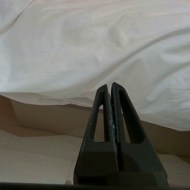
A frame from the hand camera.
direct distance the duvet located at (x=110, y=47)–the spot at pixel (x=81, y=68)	9.3 cm
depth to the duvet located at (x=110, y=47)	45.4 cm
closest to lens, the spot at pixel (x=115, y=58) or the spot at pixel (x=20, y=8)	the spot at pixel (x=115, y=58)
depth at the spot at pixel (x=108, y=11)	51.5 cm
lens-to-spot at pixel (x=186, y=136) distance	75.6 cm
